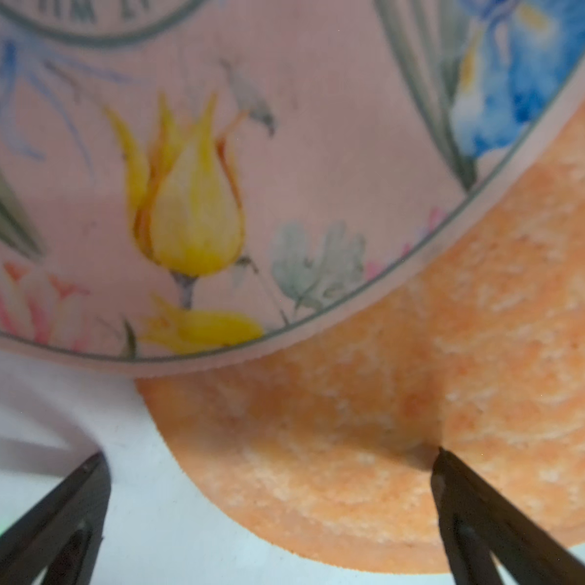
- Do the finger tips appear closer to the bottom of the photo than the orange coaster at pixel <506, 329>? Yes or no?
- Yes.
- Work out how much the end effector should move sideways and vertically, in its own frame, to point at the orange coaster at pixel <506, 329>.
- 6.0 cm to the right, then 4.2 cm up.
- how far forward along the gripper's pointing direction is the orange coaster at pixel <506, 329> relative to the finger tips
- 0.7 cm.
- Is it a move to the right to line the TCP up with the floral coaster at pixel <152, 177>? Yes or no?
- No.
